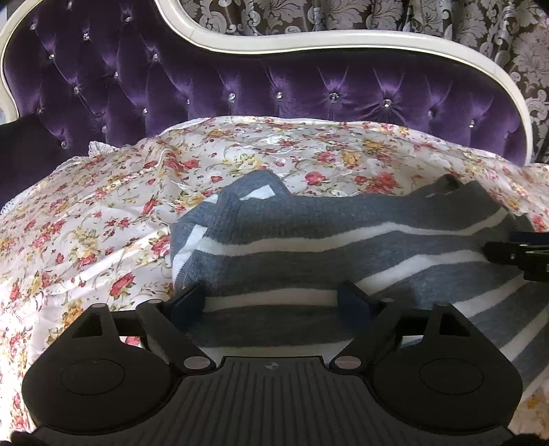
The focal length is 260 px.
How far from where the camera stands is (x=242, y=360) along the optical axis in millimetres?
62

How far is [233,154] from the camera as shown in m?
0.307

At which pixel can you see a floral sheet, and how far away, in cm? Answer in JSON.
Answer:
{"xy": [102, 219], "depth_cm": 23.4}

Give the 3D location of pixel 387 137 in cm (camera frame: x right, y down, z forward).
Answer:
(17.3, -13.5, 33.6)

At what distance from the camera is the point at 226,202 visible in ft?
0.698

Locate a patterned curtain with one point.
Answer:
(343, 13)

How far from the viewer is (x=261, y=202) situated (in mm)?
213

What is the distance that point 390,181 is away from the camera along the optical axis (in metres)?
0.255

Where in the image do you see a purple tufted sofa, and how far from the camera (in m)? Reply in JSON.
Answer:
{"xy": [240, 85], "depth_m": 0.409}

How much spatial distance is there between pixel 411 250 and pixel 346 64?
353mm

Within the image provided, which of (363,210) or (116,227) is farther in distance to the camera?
(116,227)

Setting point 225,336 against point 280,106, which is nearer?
point 225,336

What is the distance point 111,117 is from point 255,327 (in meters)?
0.524

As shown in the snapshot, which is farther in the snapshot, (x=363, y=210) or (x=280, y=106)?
(x=280, y=106)

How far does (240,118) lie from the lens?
0.418 m

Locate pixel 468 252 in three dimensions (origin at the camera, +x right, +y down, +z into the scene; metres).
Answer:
(0.138, 0.017, 0.140)

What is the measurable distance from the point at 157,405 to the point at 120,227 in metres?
0.222

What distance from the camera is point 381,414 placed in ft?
0.131

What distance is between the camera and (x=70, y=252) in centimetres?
19.8

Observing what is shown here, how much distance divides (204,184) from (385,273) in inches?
8.13
